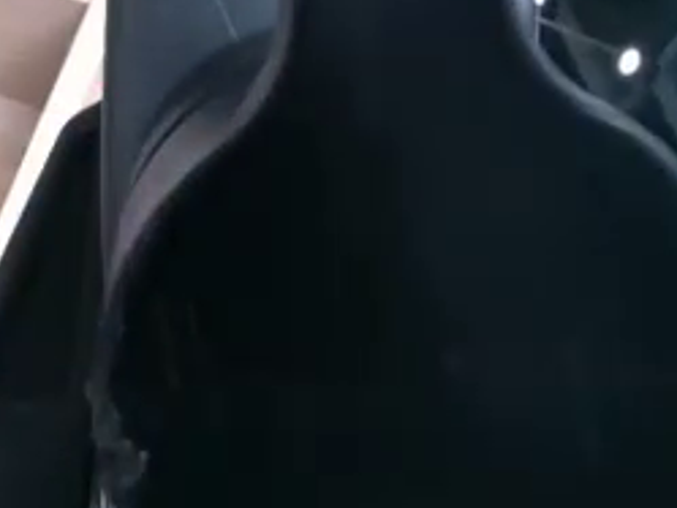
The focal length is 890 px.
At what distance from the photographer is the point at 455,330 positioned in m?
0.054

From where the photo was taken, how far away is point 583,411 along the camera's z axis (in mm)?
56

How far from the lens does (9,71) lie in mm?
881

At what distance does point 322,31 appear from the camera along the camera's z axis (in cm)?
5.0

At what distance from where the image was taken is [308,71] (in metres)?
0.050
